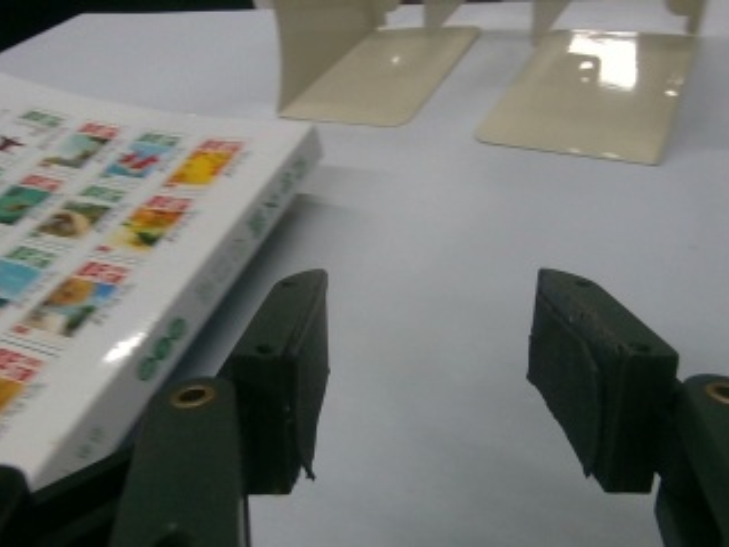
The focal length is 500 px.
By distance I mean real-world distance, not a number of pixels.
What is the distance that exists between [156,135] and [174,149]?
0.015 m

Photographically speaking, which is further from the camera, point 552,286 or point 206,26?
point 206,26

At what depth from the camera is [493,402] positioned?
0.479ft

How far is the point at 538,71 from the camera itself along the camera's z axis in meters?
0.284

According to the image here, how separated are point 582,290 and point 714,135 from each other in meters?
0.183

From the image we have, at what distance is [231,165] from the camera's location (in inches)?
7.80

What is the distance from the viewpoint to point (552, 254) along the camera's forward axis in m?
0.182

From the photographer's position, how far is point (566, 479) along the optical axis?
12.6cm

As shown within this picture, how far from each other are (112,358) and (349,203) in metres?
0.122

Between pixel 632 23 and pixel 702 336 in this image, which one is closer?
pixel 702 336

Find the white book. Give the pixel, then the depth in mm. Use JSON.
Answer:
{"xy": [64, 263], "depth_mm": 175}

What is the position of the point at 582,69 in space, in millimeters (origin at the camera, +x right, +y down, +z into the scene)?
(123, -115, 274)

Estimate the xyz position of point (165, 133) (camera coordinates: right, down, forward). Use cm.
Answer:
(-8.7, -6.1, 22.0)

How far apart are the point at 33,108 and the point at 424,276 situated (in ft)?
0.666

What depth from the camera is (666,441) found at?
67mm

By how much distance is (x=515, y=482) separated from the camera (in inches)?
5.07

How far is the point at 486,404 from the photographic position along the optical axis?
0.479 feet

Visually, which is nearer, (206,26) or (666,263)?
(666,263)
